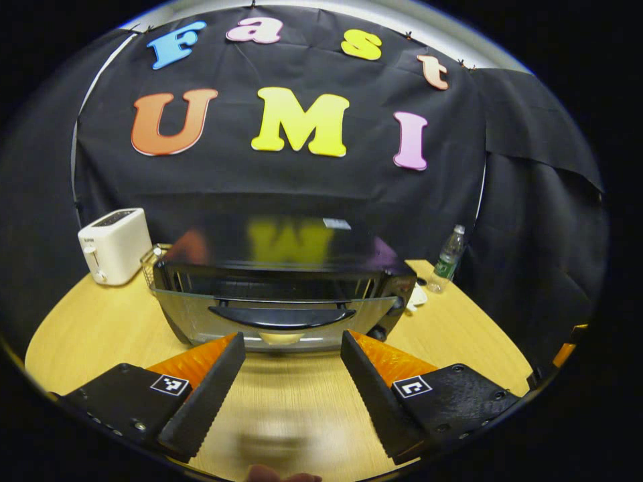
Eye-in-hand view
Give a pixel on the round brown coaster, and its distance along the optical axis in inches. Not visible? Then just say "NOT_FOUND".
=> NOT_FOUND
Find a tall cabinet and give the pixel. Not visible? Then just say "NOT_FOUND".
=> NOT_FOUND
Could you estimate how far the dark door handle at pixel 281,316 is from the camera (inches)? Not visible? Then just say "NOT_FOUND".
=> 6.8
